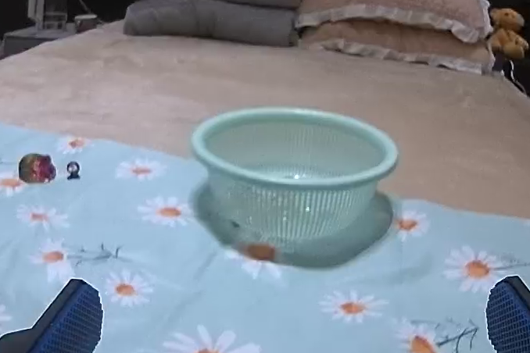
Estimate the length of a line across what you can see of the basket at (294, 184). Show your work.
Real size ≈ 16.0 cm
Edges: (209, 177), (384, 177)
Apparent size = 384 - 209 = 175 px
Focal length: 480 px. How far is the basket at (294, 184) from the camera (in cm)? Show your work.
Distance = focal length × real size / apparent size = 480 × 16.0 / 175 = 43.9 cm
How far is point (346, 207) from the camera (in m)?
0.45
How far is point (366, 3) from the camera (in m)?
1.56
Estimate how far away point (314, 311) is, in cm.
35.8
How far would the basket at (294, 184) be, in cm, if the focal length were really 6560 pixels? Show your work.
Distance = focal length × real size / apparent size = 6560 × 16.0 / 175 = 599.8 cm
